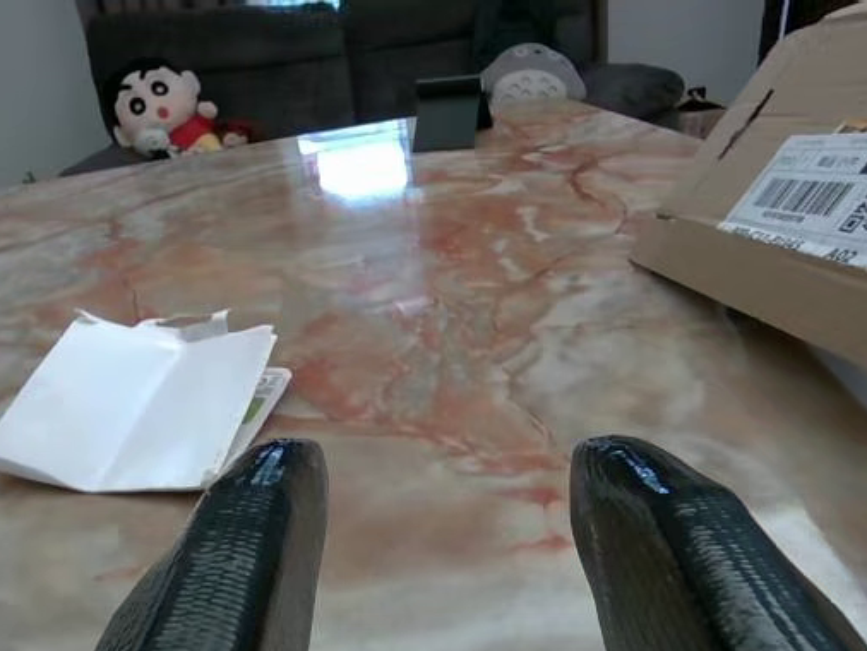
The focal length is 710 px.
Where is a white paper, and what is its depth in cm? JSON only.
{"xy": [136, 403], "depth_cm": 28.5}
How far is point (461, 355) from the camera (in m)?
0.315
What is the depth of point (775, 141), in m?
0.304
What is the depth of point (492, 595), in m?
0.196
